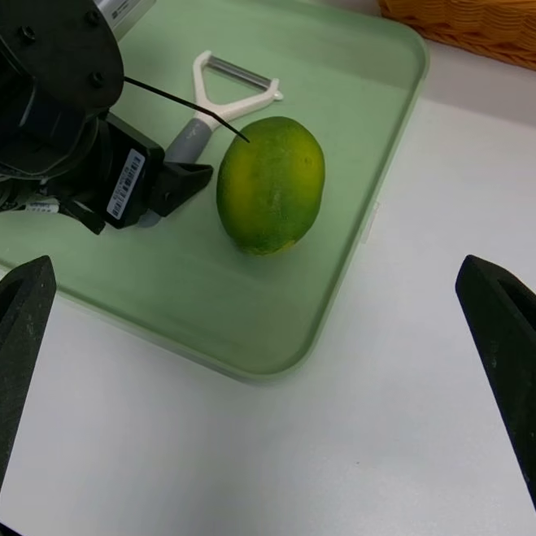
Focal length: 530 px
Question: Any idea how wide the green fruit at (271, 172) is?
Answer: 6.0 cm

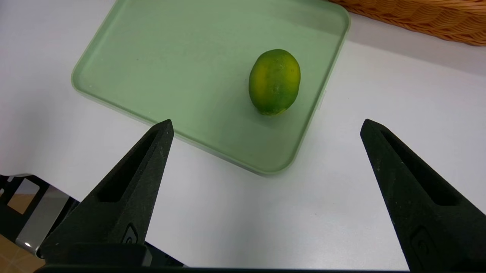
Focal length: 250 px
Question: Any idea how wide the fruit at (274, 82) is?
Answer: 6.0 cm

